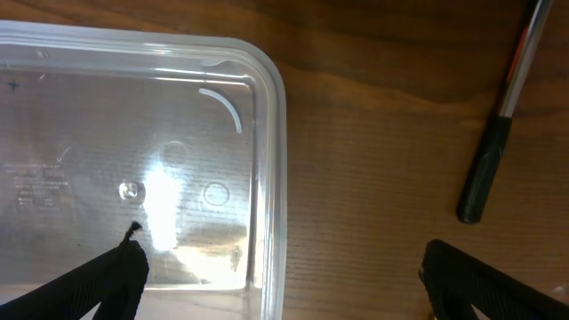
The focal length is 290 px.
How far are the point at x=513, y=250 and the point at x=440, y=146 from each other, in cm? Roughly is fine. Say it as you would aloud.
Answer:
twelve centimetres
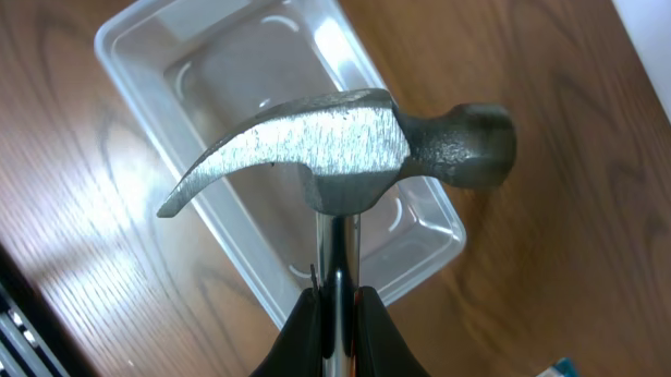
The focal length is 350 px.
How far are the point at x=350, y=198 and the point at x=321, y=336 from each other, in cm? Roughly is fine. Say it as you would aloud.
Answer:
four centimetres
